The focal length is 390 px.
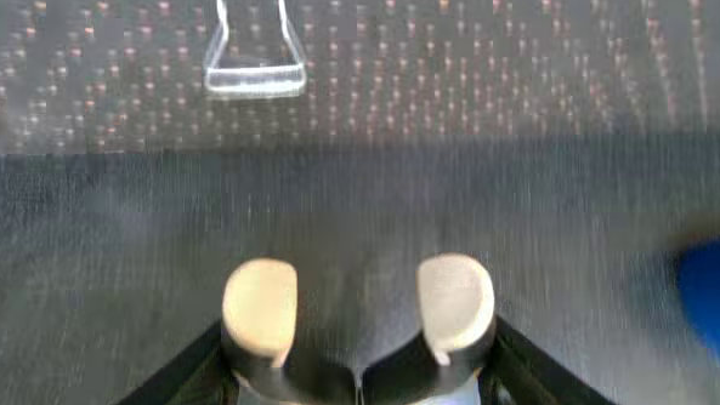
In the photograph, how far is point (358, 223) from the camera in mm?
270

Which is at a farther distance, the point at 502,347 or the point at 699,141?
the point at 699,141

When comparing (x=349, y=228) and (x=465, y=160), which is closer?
(x=349, y=228)

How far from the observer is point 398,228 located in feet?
0.893

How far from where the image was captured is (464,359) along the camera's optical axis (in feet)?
0.247

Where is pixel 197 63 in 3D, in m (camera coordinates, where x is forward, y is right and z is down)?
(0.210, -0.088, -0.076)

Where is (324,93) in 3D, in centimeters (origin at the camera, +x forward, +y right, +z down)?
(24.3, -2.2, -6.7)

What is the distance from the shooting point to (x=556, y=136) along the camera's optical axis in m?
0.312

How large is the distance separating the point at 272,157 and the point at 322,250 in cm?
7.7

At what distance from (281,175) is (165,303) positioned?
0.363 feet

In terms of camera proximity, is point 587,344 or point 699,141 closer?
point 587,344

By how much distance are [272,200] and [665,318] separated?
0.915 feet

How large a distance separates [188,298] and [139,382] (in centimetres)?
5.3

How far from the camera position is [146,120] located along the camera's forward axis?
0.247 m

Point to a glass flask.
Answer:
(254, 68)

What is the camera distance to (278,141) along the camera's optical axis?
0.282 metres

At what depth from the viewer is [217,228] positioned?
259mm

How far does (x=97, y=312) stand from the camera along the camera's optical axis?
0.233 metres
